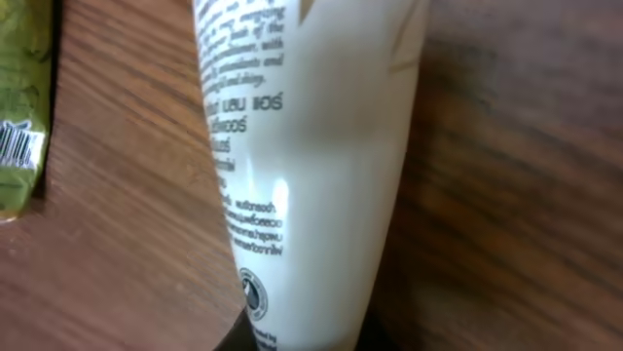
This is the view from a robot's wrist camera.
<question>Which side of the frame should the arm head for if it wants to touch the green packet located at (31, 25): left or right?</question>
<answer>left</answer>
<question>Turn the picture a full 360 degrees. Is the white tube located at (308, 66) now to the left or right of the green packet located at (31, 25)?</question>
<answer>right</answer>
